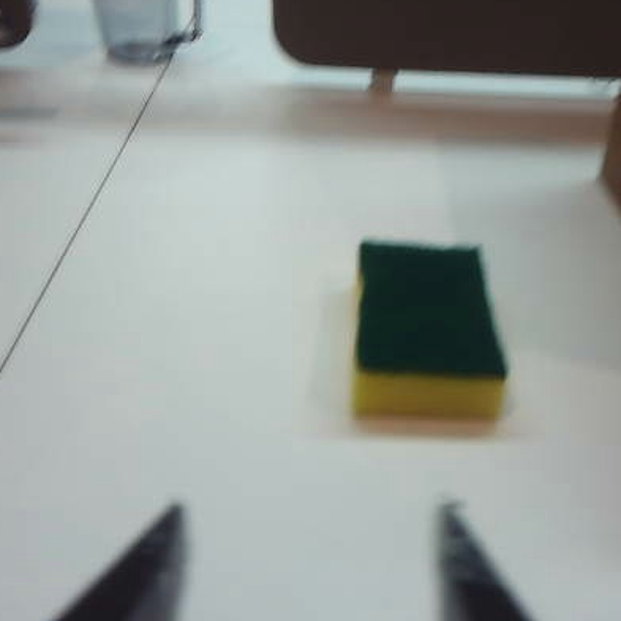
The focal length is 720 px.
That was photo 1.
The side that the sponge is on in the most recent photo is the right.
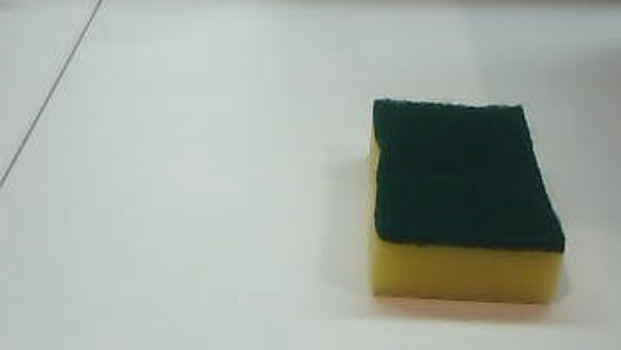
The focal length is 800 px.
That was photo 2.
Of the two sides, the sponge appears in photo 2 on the right.
